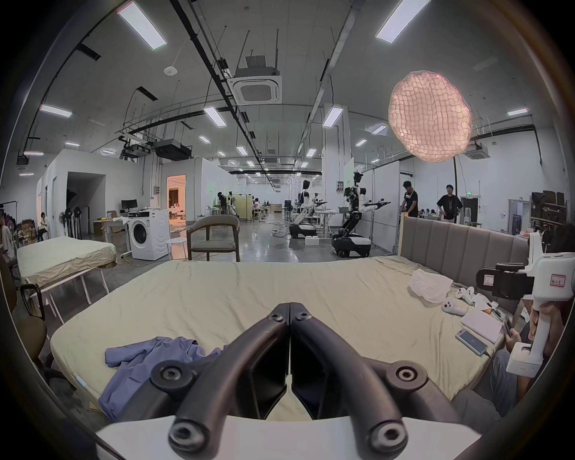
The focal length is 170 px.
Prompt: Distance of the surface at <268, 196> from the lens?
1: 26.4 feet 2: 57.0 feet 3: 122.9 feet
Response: 1

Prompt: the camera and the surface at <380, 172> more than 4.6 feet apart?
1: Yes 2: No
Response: 1

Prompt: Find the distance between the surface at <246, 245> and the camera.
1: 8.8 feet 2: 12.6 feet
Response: 2

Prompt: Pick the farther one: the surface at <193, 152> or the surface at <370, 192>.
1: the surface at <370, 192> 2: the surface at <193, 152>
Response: 2

